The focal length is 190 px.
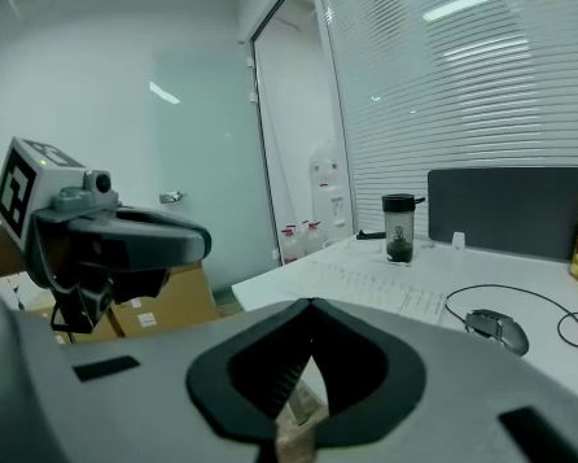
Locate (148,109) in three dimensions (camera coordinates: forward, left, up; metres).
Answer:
(1.210, 1.159, 0.923)

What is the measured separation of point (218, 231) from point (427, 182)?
1536 mm

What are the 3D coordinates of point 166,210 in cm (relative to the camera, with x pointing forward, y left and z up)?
(146.3, 99.6, 14.4)

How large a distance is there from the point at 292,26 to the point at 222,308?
333.2 cm

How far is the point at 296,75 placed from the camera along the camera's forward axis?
1.849m

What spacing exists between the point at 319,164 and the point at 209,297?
1.722m

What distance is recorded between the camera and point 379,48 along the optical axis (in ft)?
1.680

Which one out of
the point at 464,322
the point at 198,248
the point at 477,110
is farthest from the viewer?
the point at 477,110

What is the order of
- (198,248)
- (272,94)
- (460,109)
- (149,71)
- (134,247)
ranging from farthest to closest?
(272,94) → (149,71) → (460,109) → (198,248) → (134,247)

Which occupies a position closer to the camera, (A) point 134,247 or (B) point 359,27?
(A) point 134,247

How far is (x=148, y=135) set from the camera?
1268 millimetres

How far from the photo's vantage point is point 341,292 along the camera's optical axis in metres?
0.424

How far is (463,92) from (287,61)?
86.22 inches

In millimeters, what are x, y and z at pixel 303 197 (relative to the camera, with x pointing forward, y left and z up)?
(2175, -167, 381)

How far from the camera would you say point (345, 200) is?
2.970 feet

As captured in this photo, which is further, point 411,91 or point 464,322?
point 411,91

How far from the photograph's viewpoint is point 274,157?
75.53 inches

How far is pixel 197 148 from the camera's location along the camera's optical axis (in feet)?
4.689

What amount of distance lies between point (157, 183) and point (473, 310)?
73.53 inches

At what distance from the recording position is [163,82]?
119.1 cm

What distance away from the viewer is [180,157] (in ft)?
4.605

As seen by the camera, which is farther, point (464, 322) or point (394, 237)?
point (394, 237)

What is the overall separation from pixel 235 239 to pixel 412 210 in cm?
147.8
